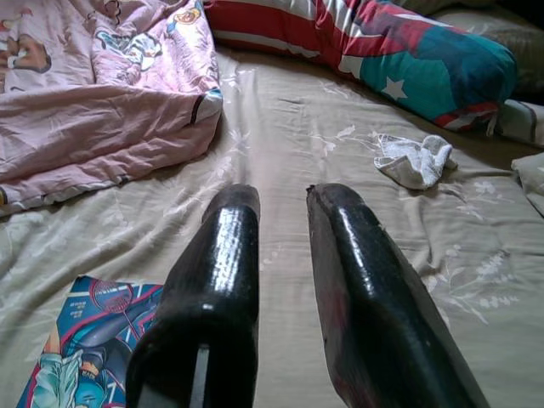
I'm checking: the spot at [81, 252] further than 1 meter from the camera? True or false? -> False.
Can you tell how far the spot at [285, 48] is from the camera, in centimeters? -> Around 92.6 centimeters.
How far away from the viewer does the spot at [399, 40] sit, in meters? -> Around 0.775 meters.
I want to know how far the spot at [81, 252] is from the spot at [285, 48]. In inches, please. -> Around 29.3 inches.
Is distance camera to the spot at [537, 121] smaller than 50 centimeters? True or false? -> False.
